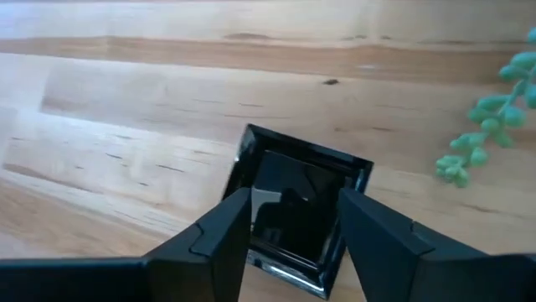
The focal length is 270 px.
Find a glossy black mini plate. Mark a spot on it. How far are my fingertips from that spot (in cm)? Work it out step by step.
Where the fingertips would meet: at (299, 198), depth ≈ 10.9 cm
Glossy black mini plate: at (295, 172), depth ≈ 13.3 cm
Forward = object depth − fingertip depth = 13.3 − 10.9 = 2.4 cm
Right of the fingertips ≈ 0.0 cm
Down from the fingertips ≈ -0.8 cm
Straight-line distance = √(forward² + right² + down²) = √(2.4² + 0.0² + (-0.8)²) = 2.5 cm
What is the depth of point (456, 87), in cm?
12.8
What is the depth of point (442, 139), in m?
0.13
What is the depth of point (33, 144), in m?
0.20
